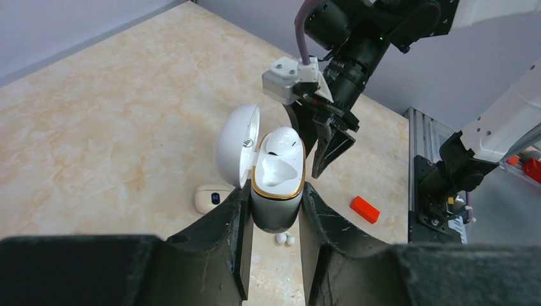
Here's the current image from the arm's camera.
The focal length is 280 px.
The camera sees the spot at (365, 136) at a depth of 658 millimeters.
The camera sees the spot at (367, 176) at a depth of 572 millimeters.
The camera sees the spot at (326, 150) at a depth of 377 millimeters.
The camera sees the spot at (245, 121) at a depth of 125 millimeters.
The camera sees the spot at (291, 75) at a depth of 291 millimeters.
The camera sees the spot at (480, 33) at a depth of 644 millimeters.
